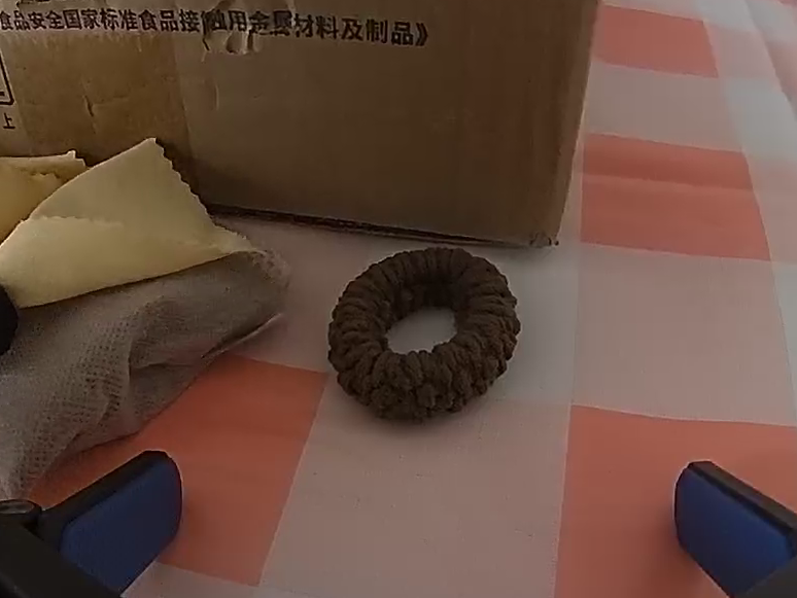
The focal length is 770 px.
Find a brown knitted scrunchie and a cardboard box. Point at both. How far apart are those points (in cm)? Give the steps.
Brown knitted scrunchie: at (413, 387), depth ~ 16.1 cm
Cardboard box: at (304, 80), depth ~ 17.6 cm
Difference in the image plane ~ 7.5 cm
Depth difference = 17.6 - 16.1 = 1.5 cm
Total distance = sqrt(difference in the image plane**2 + depth difference**2) = sqrt(7.5**2 + 1.5**2) = 7.6 cm
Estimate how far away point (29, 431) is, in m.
0.141
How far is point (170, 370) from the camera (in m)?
0.167
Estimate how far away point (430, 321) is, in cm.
18.5
